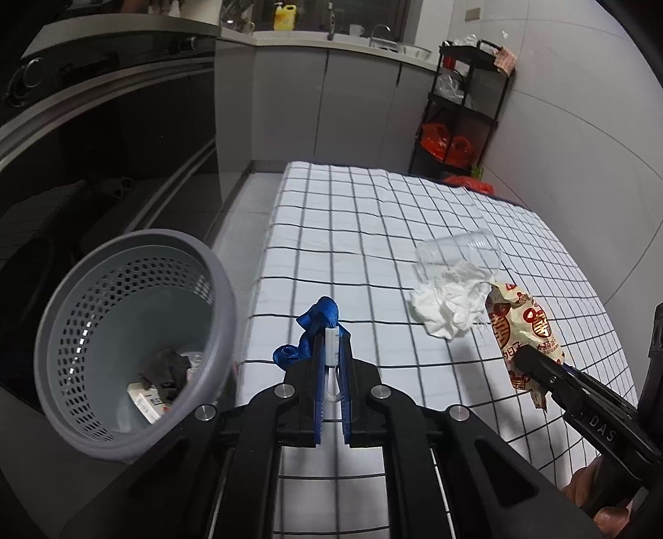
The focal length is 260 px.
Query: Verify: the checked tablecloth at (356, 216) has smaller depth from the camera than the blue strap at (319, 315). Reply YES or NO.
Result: NO
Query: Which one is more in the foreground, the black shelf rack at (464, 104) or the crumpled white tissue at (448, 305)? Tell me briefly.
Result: The crumpled white tissue, I think.
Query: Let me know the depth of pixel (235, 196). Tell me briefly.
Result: Pixel (235, 196) sits about 1112mm away.
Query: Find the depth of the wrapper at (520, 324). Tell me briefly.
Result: Roughly 147mm.
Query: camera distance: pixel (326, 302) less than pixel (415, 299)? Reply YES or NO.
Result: YES
